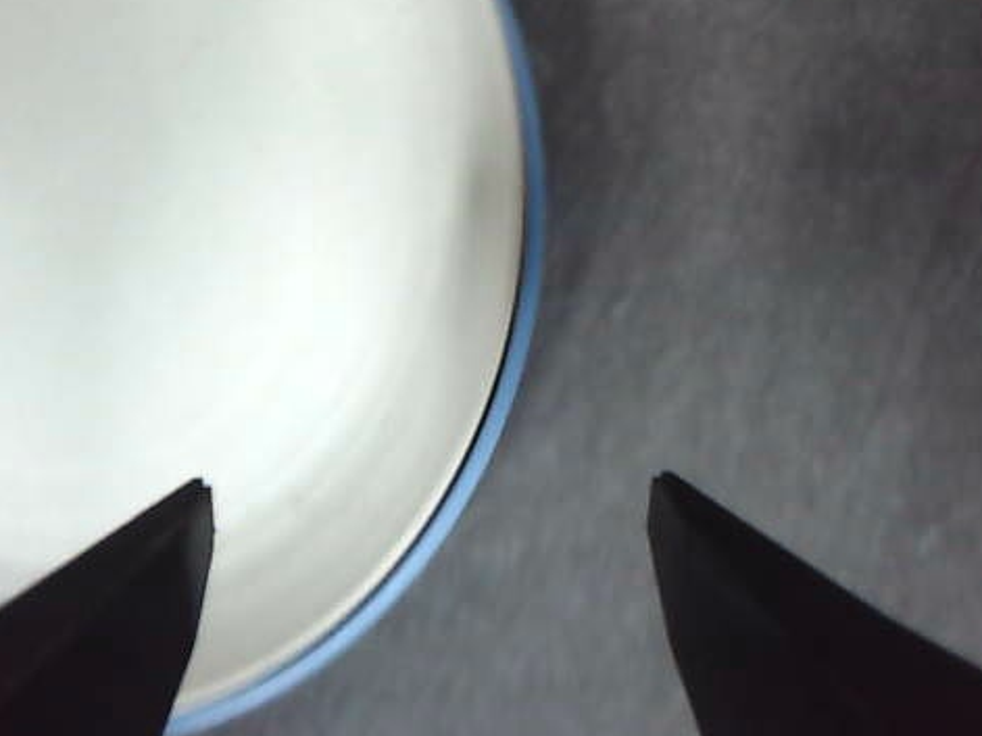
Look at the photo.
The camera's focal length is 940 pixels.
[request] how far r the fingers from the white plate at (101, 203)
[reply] Approximately 0.116 metres
